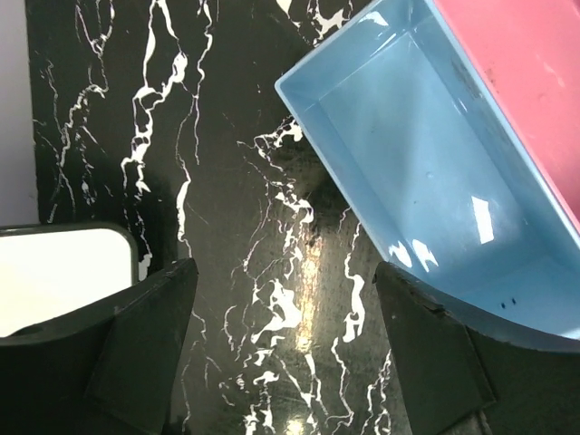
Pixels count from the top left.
(1) How far off is the surface at (x=130, y=137) from whoever took this picture? Roughly is fine.
Solution: It's about 28cm away.
(2) Does the surface at (x=110, y=68) fall at a range of less than 40cm from the camera? (Y/N)
Solution: Y
(3) Is it the surface at (x=150, y=172) or the surface at (x=49, y=286) that's farther from the camera?
Solution: The more distant is the surface at (x=150, y=172).
